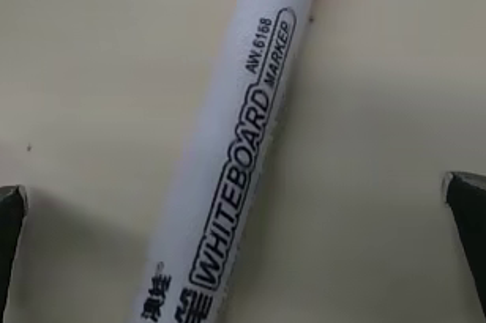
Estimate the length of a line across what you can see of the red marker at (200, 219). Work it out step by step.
Actual span ≈ 1.3 cm
Edge pixels: (164, 207), (242, 233)
Span in pixels = sqrt((242 - 164)^2 + (233 - 207)^2) = 82 px
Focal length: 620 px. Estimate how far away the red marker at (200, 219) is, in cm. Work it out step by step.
Distance from the camera = focal length * actual span / span in pixels = 620 * 1.3 / 82 = 9.8 cm
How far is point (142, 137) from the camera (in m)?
0.111
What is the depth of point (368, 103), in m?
0.115
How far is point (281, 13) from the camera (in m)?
0.108
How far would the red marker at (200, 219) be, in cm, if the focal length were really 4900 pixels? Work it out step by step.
Distance from the camera = focal length * actual span / span in pixels = 4900 * 1.3 / 82 = 77.7 cm
